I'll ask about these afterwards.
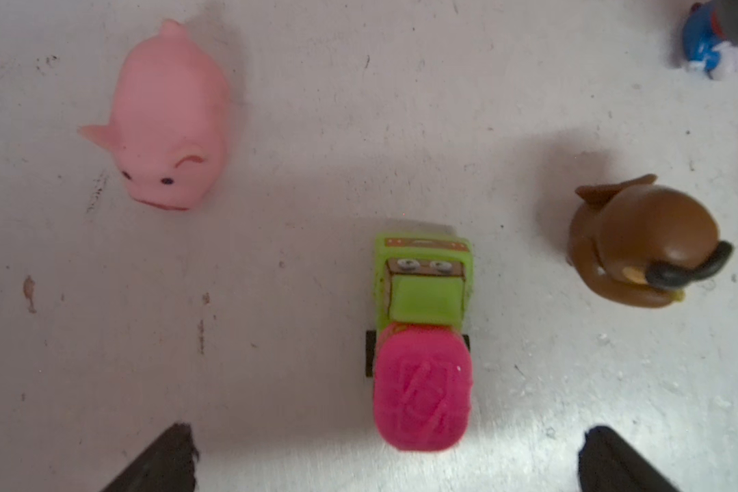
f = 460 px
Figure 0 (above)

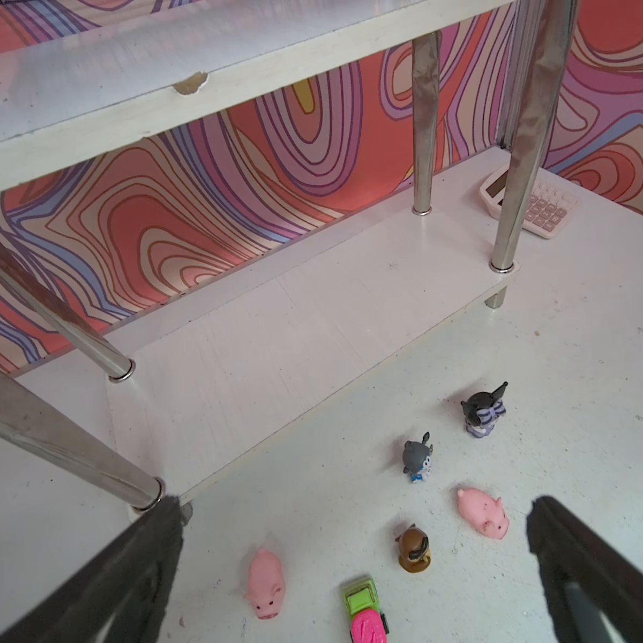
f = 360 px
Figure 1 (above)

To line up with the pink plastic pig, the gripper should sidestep right.
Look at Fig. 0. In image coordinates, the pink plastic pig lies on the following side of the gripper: left.
